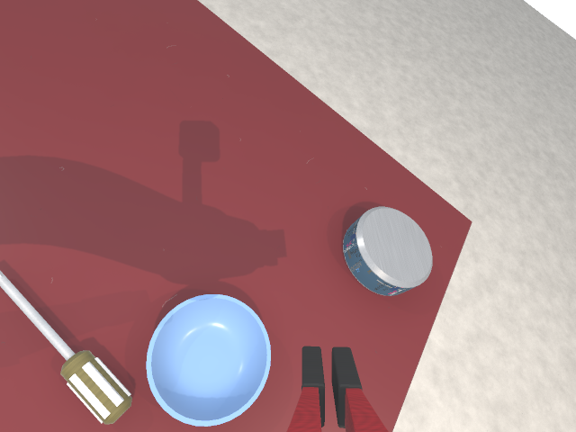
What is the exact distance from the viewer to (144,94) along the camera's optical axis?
0.346 m

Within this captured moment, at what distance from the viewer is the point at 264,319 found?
27.8cm

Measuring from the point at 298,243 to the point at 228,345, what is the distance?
4.49 inches

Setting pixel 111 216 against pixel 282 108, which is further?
pixel 282 108

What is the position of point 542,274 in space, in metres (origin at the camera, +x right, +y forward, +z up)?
(1.095, 1.441, -0.254)

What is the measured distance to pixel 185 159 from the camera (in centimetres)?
32.6

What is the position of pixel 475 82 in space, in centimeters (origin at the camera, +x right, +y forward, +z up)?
(118.4, 211.1, 84.3)

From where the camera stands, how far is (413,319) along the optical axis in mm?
327

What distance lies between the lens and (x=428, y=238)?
38.6cm

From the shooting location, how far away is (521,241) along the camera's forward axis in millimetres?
1502

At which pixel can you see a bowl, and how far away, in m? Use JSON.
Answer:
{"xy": [208, 360], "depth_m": 0.245}

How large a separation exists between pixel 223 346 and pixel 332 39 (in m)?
1.868

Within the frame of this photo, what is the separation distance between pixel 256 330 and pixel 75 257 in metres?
0.147

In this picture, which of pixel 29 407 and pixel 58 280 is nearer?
pixel 29 407

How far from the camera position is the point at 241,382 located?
0.789ft

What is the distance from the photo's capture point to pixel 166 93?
0.357 meters

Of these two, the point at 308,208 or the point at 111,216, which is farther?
the point at 308,208

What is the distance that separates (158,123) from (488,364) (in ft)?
4.181

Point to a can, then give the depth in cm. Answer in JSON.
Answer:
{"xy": [387, 251], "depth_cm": 31.1}

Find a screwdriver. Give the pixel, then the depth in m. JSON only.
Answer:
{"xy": [79, 367], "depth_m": 0.205}
